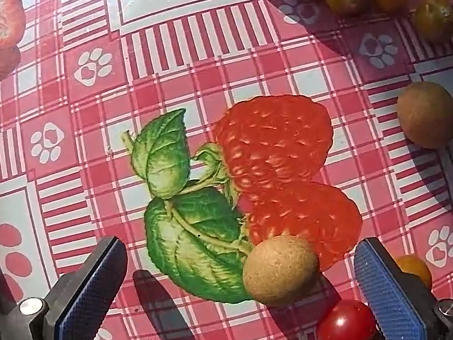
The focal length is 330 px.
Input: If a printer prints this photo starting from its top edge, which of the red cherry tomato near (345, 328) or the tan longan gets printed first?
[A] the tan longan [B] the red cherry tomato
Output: A
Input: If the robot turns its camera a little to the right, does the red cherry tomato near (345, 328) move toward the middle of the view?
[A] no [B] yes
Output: B
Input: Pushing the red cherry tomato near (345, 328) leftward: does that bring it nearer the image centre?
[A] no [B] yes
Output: B
